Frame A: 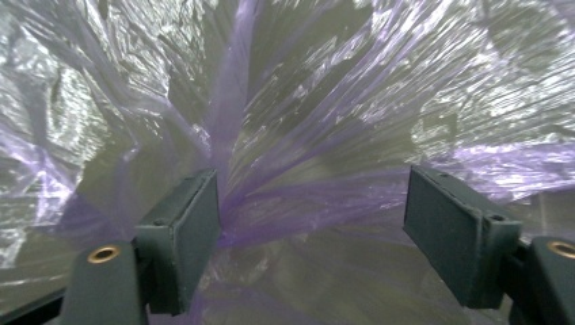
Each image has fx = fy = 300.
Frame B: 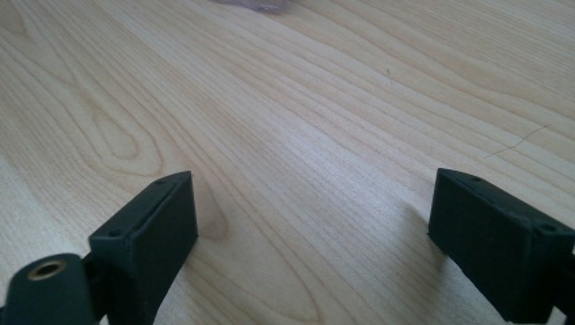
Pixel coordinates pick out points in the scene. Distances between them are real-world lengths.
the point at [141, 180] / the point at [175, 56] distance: 6.7 cm
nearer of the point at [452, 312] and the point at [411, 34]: the point at [452, 312]
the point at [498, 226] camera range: 6.3 cm
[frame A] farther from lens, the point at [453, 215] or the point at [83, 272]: the point at [453, 215]
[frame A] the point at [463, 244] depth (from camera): 7.4 cm
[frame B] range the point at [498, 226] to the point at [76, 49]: 18.4 cm
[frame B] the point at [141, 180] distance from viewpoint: 10.8 cm
